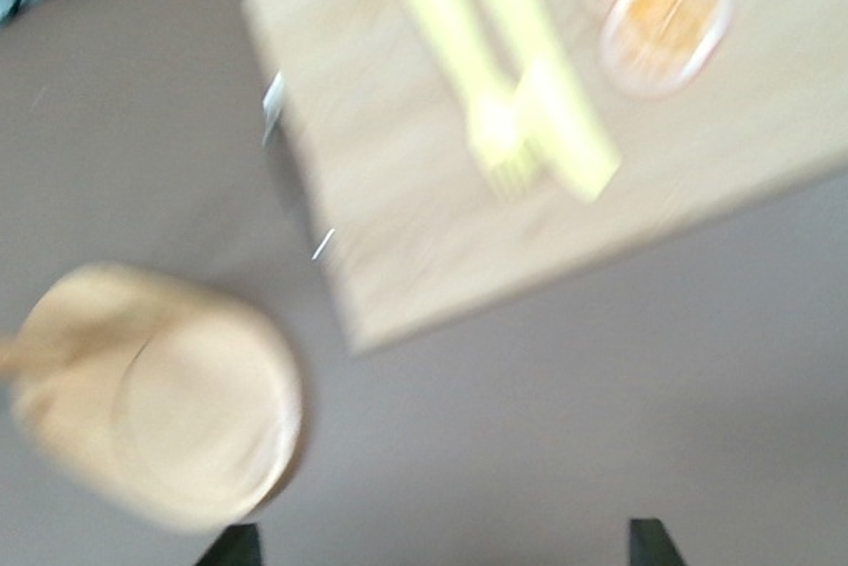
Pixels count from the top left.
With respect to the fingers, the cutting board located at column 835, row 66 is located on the right.
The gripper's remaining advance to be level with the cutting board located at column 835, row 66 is 16.9 centimetres.
